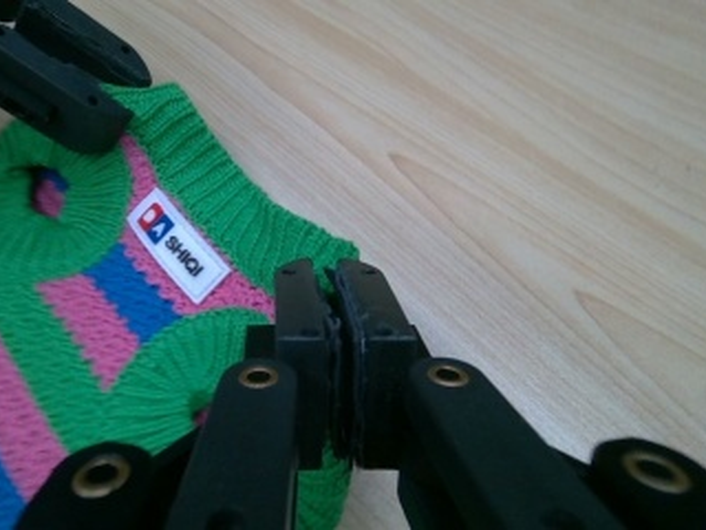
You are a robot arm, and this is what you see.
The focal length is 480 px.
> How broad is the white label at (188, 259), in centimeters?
Approximately 1.3 cm.
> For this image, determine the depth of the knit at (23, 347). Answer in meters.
0.124 m, roughly.
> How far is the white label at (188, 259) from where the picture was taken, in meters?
The camera is 0.132 m from the white label at (188, 259).
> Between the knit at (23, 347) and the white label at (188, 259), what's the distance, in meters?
Roughly 0.048 m in a straight line.
